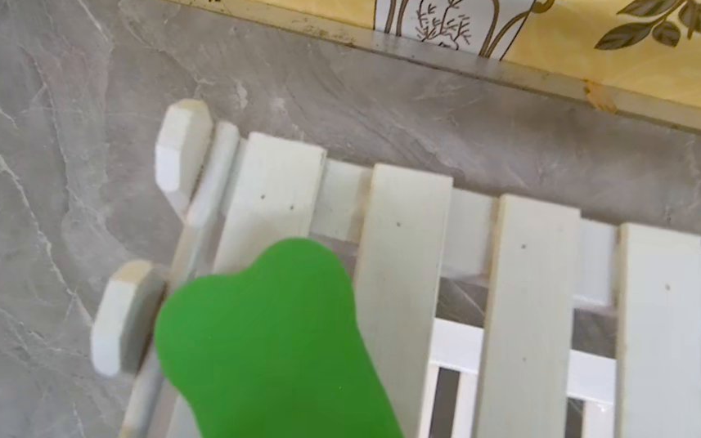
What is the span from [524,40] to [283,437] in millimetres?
463

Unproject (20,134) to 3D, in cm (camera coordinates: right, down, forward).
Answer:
(-26.4, -6.3, 43.8)

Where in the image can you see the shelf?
[656, 353]

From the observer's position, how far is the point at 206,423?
3.86 inches

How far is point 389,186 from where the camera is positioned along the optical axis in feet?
0.446

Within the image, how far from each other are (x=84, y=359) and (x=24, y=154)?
0.165 m

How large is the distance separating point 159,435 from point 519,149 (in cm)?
40.8

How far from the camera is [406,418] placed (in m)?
0.118

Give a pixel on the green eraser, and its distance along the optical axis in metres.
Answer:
[289, 437], 0.098 metres

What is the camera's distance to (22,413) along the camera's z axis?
1.215 ft

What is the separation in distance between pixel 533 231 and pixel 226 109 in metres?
0.366

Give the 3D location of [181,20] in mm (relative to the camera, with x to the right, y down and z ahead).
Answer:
(-148, -163, 484)

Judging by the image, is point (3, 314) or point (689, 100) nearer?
point (3, 314)

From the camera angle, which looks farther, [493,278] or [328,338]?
[493,278]

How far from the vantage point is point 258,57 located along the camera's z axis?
1.562 feet

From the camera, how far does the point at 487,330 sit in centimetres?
12.8

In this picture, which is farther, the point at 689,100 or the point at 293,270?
the point at 689,100

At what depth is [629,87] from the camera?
1.668 ft

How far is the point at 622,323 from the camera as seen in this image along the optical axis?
13.1 centimetres
